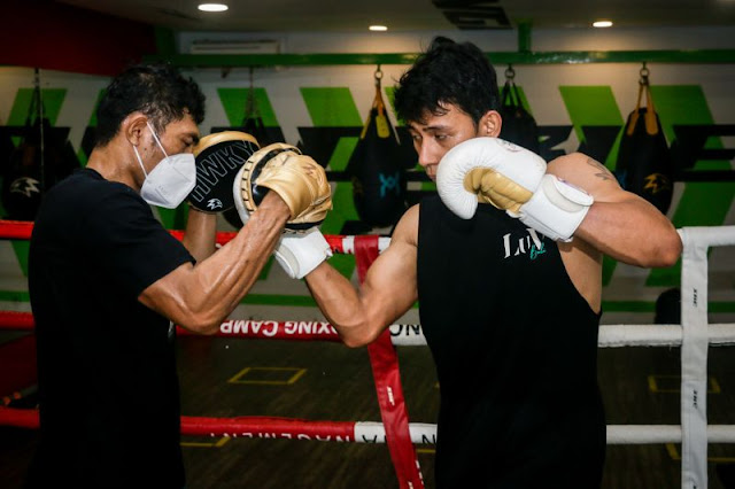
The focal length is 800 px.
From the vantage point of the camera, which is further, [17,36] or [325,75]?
[325,75]

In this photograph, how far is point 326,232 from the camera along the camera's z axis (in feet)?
22.4

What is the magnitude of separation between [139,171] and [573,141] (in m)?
5.21

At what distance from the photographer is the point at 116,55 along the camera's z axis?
591 centimetres

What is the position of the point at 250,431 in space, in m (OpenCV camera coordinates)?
(-0.31, 0.49, 2.12)

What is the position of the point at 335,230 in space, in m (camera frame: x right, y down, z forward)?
(-0.27, -0.12, 6.84)

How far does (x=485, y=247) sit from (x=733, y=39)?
5.50 metres

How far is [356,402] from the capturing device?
193 inches

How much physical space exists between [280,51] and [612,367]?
3.67 meters

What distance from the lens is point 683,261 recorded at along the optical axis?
1943 mm

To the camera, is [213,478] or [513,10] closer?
[213,478]

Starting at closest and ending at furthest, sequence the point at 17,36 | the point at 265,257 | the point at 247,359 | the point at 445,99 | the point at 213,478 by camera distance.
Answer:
the point at 265,257, the point at 445,99, the point at 213,478, the point at 17,36, the point at 247,359

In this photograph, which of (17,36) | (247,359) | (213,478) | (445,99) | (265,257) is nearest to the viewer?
(265,257)

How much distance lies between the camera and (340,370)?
5.69 metres

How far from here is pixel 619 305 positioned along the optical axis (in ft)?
21.4

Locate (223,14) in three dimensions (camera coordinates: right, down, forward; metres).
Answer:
(-1.00, -1.60, 5.58)

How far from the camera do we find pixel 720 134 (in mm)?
6273

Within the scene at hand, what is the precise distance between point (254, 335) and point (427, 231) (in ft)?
2.36

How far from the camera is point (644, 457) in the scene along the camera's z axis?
3941 mm

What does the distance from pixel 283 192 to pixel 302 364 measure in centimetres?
454

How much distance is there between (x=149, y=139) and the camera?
5.71 ft

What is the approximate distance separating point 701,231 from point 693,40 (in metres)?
4.90

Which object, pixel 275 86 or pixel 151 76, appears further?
pixel 275 86
